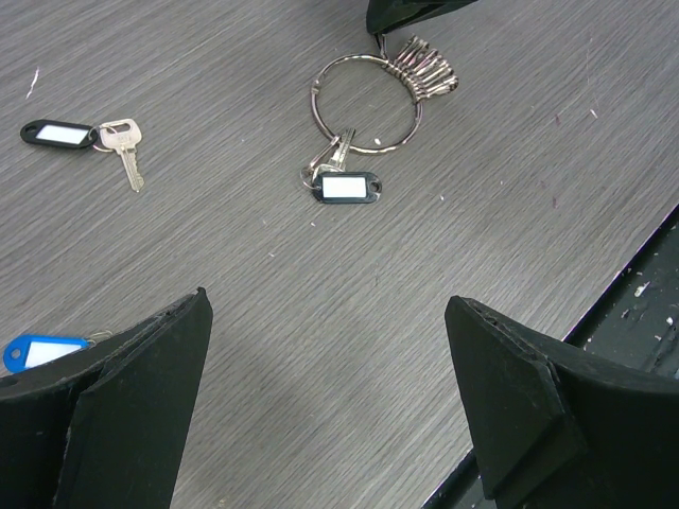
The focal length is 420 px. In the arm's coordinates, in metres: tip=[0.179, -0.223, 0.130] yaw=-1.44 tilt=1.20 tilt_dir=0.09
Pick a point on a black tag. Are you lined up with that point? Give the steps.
Black tag: at (50, 133)
Going straight down, the gripper lands at: (310, 344)
Error right in the picture ≈ -0.171 m
Error up in the picture ≈ 0.129 m
Picture right, in the arm's axes = (cos(yaw), sin(yaw)) = (cos(-1.44), sin(-1.44)) = (0.130, -0.991)
Picture up, in the arm's axes = (-sin(yaw), cos(yaw)) = (0.991, 0.130)
Move = error right × picture right + error up × picture up = -0.171 × (0.130, -0.991) + 0.129 × (0.991, 0.130) = (0.106, 0.186) m
Goal = tip + move = (0.179, -0.223) + (0.106, 0.186) = (0.285, -0.037) m
Length of the move = √(0.106² + 0.186²) = 0.214 m
Lined up (within 0.02 m)? 0.214 ≥ 0.02, so no
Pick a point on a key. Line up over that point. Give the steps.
Key: at (119, 138)
Going straight down, the gripper lands at: (310, 344)
Error right in the picture ≈ -0.131 m
Error up in the picture ≈ 0.132 m
Picture right, in the arm's axes = (cos(yaw), sin(yaw)) = (cos(-1.44), sin(-1.44)) = (0.130, -0.991)
Picture up, in the arm's axes = (-sin(yaw), cos(yaw)) = (0.991, 0.130)
Move = error right × picture right + error up × picture up = -0.131 × (0.130, -0.991) + 0.132 × (0.991, 0.130) = (0.114, 0.147) m
Goal = tip + move = (0.179, -0.223) + (0.114, 0.147) = (0.293, -0.076) m
Length of the move = √(0.114² + 0.147²) = 0.186 m
Already lined up (within 0.02 m)? 0.186 ≥ 0.02, so no
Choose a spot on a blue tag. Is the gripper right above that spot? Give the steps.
Blue tag: at (29, 350)
Going straight down, the gripper lands at: (310, 344)
Error right in the picture ≈ -0.159 m
Error up in the picture ≈ -0.006 m
Picture right, in the arm's axes = (cos(yaw), sin(yaw)) = (cos(-1.44), sin(-1.44)) = (0.130, -0.991)
Picture up, in the arm's axes = (-sin(yaw), cos(yaw)) = (0.991, 0.130)
Move = error right × picture right + error up × picture up = -0.159 × (0.130, -0.991) + (-0.006) × (0.991, 0.130) = (-0.027, 0.157) m
Goal = tip + move = (0.179, -0.223) + (-0.027, 0.157) = (0.152, -0.066) m
Length of the move = √((-0.027)² + 0.157²) = 0.159 m
Lined up (within 0.02 m)? 0.159 ≥ 0.02, so no
